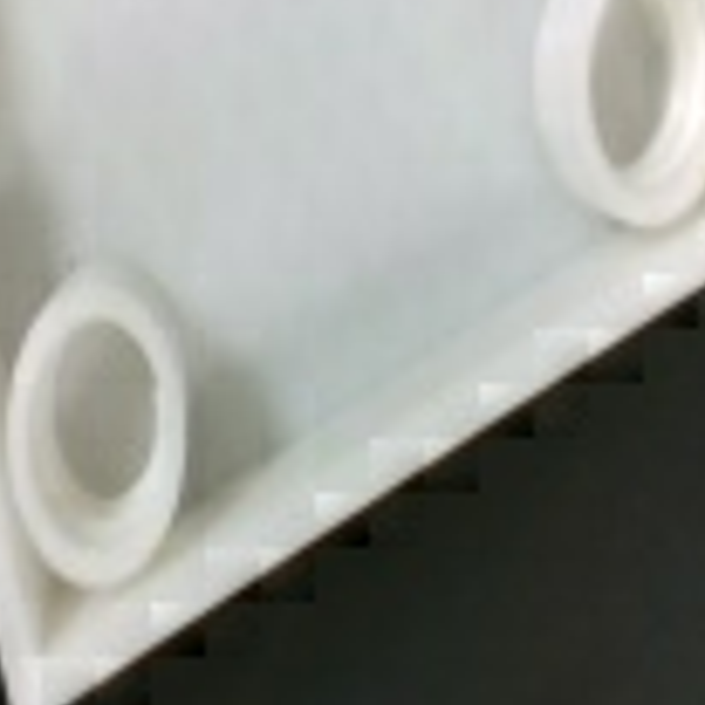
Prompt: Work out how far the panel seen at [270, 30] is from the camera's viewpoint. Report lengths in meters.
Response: 0.225 meters

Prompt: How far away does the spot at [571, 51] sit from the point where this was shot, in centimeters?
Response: 21.5 centimeters

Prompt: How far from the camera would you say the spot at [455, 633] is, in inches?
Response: 9.7 inches

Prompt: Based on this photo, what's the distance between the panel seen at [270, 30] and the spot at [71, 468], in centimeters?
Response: 6.7 centimeters

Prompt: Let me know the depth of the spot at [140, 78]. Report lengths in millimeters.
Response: 222 millimeters

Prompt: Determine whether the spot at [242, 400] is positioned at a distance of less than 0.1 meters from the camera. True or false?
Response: False

